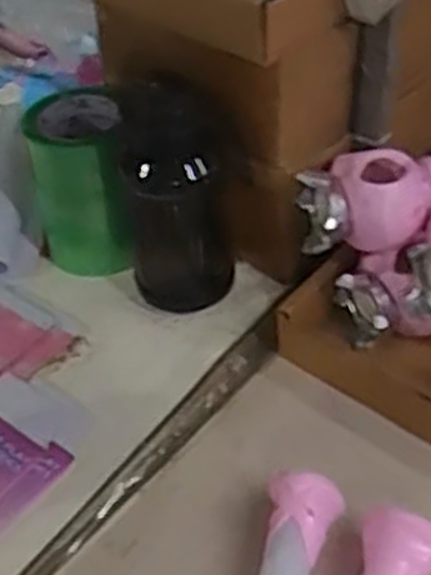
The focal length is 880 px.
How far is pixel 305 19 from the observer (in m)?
0.677

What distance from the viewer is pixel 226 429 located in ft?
2.491

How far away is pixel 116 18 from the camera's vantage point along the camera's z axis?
30.97 inches

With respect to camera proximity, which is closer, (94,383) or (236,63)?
(236,63)

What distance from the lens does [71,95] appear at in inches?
33.81

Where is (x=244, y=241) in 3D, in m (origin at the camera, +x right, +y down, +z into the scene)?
(0.027, -0.045, 0.853)

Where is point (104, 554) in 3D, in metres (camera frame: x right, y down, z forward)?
(-0.084, 0.197, 0.679)

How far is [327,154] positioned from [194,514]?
0.337 m

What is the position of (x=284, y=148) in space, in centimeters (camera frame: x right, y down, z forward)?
(6.0, -12.1, 76.0)

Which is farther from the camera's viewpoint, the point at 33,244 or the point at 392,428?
the point at 33,244

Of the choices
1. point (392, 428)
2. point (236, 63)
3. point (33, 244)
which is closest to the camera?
point (236, 63)

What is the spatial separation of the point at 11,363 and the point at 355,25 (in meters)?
0.422

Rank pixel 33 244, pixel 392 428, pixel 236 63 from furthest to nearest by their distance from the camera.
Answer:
pixel 33 244 > pixel 392 428 > pixel 236 63

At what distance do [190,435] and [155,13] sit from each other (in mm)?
361

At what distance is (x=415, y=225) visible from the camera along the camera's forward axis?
75.9 centimetres

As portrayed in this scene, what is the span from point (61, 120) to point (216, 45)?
0.778 feet

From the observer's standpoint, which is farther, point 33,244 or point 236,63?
point 33,244

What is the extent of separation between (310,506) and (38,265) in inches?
16.03

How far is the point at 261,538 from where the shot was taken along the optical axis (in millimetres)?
667

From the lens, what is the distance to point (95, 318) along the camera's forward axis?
2.815 ft

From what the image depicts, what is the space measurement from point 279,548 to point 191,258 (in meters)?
0.281

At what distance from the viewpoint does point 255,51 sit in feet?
2.193

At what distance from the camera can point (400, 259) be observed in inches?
30.21
